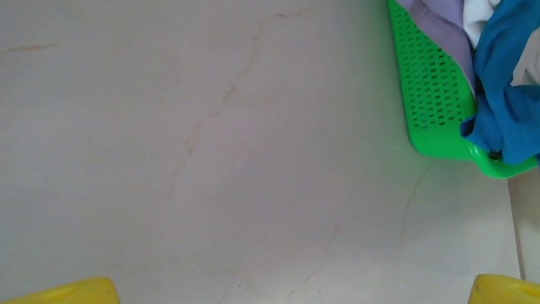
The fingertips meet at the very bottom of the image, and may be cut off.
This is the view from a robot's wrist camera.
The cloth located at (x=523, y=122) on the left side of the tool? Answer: no
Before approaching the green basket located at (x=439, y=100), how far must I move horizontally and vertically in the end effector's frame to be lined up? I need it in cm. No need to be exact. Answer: Move 16 centimetres to the right and 3 centimetres down.
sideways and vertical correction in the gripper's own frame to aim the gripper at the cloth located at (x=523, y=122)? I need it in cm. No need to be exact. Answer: Aligning the claw with the cloth located at (x=523, y=122) in the gripper's own frame takes 21 centimetres to the right and 3 centimetres down.
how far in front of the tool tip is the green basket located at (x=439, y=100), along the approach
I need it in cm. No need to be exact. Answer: Something like 30 centimetres.
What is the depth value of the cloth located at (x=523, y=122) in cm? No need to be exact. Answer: I'd estimate 32 centimetres.
